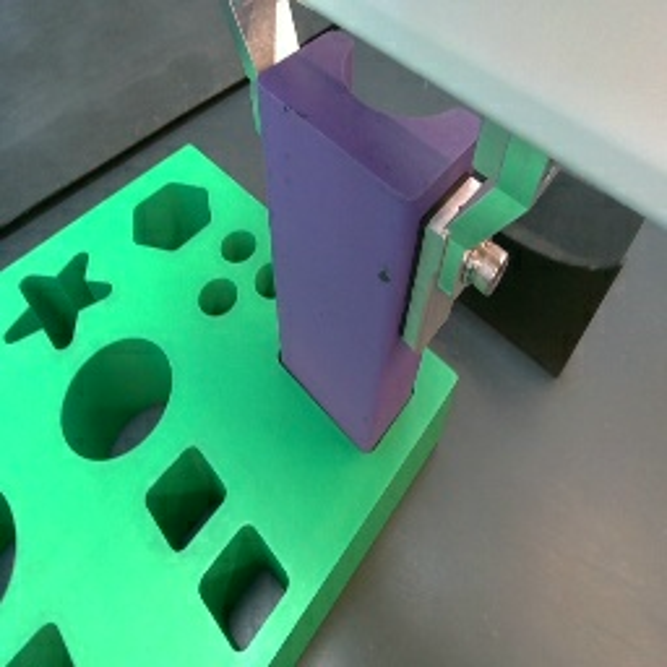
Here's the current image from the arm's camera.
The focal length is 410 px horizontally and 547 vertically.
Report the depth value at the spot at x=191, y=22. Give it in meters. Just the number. 0.396
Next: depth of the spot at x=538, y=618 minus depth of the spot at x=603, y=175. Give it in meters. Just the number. 0.125
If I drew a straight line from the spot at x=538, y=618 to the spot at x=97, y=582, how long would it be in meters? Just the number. 0.188
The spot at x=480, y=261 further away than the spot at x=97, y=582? No.
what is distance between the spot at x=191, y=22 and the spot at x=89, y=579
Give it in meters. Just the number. 0.389
